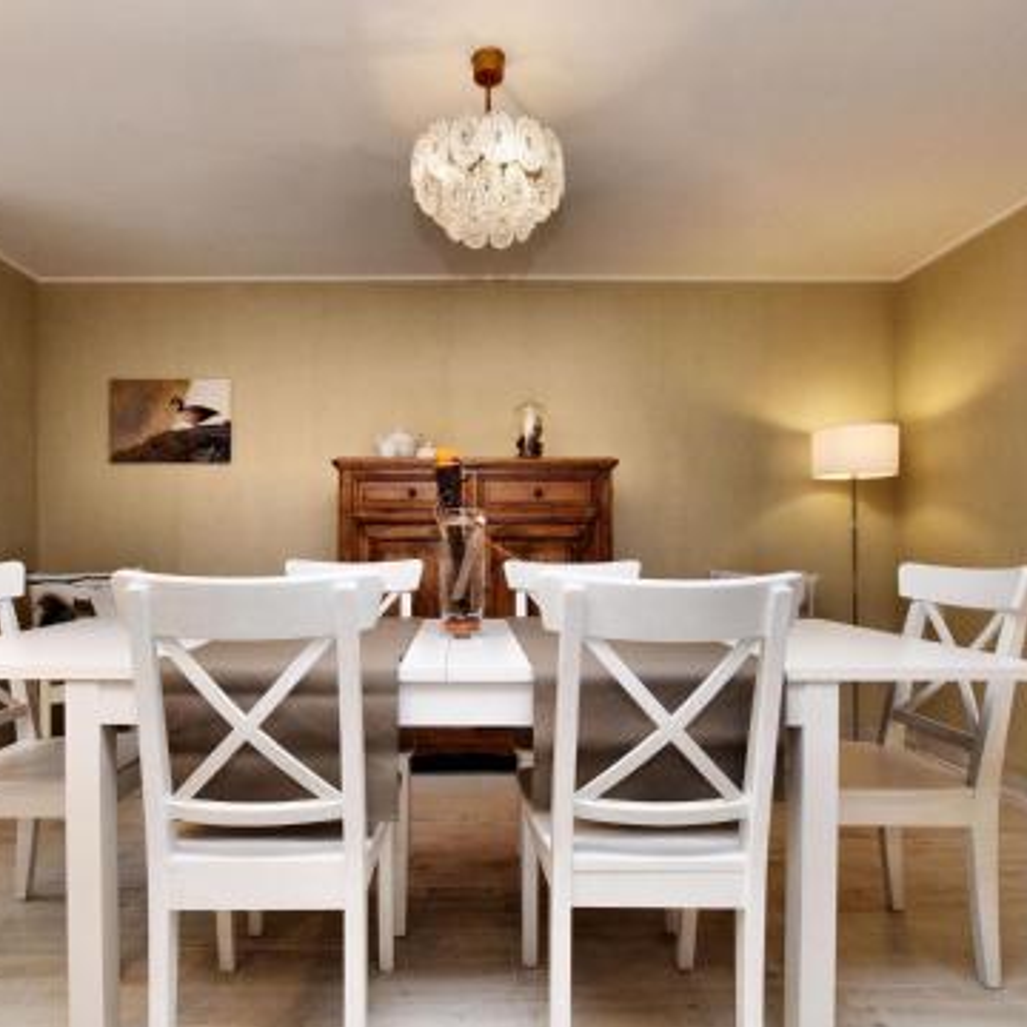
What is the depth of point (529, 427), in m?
4.164
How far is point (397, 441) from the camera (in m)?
4.137
